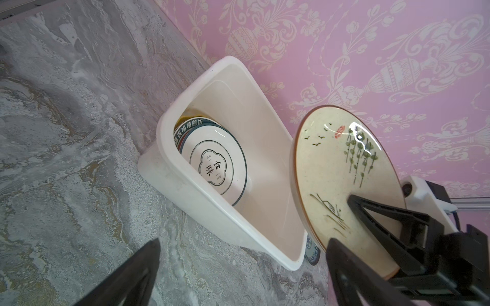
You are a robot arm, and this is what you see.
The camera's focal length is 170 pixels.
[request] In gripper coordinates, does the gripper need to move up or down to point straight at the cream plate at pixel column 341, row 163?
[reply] In gripper coordinates, the vertical direction toward the cream plate at pixel column 341, row 163 is down.
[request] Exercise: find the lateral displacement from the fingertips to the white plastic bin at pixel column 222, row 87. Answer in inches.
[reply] Roughly 1.5 in left for the white plastic bin at pixel column 222, row 87.
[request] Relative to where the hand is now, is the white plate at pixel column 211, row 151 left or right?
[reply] Left!
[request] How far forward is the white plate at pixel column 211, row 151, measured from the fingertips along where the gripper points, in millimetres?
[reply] 286 mm in the pointing direction.
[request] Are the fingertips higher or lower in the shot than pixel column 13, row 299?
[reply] The fingertips are higher in the shot.
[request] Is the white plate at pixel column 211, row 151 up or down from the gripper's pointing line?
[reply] To aim directly at the white plate at pixel column 211, row 151, the end effector must shift, in its own frame, down.
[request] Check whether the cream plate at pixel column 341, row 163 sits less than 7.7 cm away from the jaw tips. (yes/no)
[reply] no
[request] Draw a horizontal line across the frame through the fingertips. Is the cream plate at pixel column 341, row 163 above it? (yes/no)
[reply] Yes.
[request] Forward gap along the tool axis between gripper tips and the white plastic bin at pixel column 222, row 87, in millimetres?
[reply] Roughly 302 mm.
